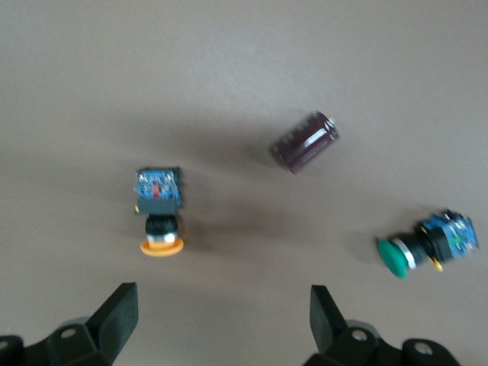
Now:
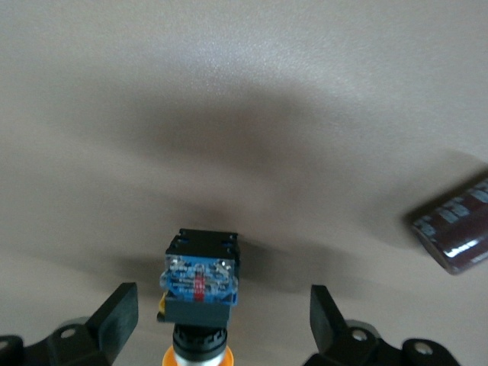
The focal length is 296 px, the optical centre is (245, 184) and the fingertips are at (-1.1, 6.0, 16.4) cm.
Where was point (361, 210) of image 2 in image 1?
[249, 148]
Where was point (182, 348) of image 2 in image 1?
[150, 230]
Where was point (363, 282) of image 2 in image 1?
[256, 190]
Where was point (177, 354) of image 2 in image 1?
[147, 234]
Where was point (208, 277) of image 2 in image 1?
[160, 184]
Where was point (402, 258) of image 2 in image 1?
[273, 172]
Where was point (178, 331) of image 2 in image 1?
[148, 222]
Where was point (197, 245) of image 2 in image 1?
[153, 167]
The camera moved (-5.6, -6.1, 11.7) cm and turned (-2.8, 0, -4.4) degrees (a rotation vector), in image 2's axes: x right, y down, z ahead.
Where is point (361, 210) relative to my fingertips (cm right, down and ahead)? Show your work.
In image 1: (249, 148)
Lens distortion: small
Without the rotation = (249, 148) rotated by (2.8, 0, 4.4) degrees = (252, 134)
Disparity in x = 252 - 361 = -109 px
Pixels from centre = 252 - 245 = 7 px
Depth = (focal length * move right - pixels from centre * move ahead) / disparity = (296 * (-5.6) - 7 * 11.7) / (-109) = (-1657.6 - 81.9) / (-109) = -1739.5 / (-109) = 16.0 cm
Right of the camera = (x - centre x) * depth / focal length = (361 - 245) * 16.0 / 296 = 6.3 cm
Down from the camera = (y - centre y) * depth / focal length = (210 - 184) * 16.0 / 296 = 1.4 cm
From the fingertips = (right, down, depth) - fingertips = (6.3, 1.4, 16.0) - (-1.1, 6.0, 16.4) = (7.4, -4.6, -0.4) cm
Between the fingers? no
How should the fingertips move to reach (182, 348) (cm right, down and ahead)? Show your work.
In image 1: (150, 230)
Lens distortion: small
Without the rotation = (150, 230) rotated by (2.8, 0, 4.4) degrees = (148, 208)
Disparity in y = 208 - 348 = -140 px
Pixels from centre = 208 - 184 = 24 px
Depth = (focal length * move down - pixels from centre * move ahead) / disparity = (296 * (-6.1) - 24 * 11.7) / (-140) = (-1805.6 - 280.8) / (-140) = -2086.4 / (-140) = 14.9 cm
Right of the camera = (x - centre x) * depth / focal length = (182 - 245) * 14.9 / 296 = -3.2 cm
Down from the camera = (y - centre y) * depth / focal length = (348 - 184) * 14.9 / 296 = 8.3 cm
From the fingertips = (right, down, depth) - fingertips = (-3.2, 8.3, 14.9) - (-1.1, 6.0, 16.4) = (-2.1, 2.3, -1.5) cm
Between the fingers? no
